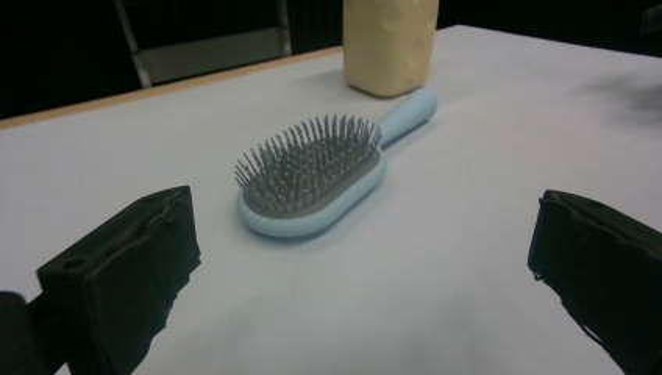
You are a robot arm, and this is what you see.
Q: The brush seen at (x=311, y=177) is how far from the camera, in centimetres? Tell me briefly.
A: The distance from the camera to the brush seen at (x=311, y=177) is 21.3 centimetres.
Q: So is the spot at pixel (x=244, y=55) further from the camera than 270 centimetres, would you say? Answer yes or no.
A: No.
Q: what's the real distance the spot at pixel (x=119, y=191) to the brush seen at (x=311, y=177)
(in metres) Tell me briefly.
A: Between the spot at pixel (x=119, y=191) and the brush seen at (x=311, y=177), the distance is 0.154 metres.
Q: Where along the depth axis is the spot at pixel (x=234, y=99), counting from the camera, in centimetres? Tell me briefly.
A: Looking through the camera, the spot at pixel (x=234, y=99) is about 39.9 centimetres away.
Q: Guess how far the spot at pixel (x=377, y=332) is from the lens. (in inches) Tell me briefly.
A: From the viewpoint of this photo, the spot at pixel (x=377, y=332) is 6.4 inches away.
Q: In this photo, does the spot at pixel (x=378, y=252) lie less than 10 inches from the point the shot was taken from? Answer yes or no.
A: Yes.
